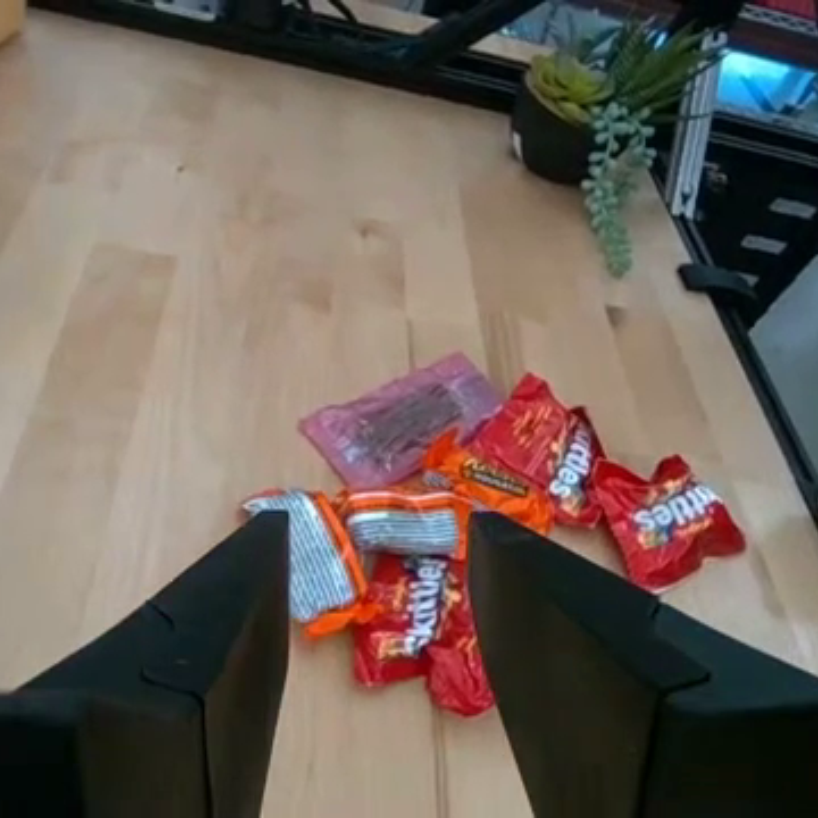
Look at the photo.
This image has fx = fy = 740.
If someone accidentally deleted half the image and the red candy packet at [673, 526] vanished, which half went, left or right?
right
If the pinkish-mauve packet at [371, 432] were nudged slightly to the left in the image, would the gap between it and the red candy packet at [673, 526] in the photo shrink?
no
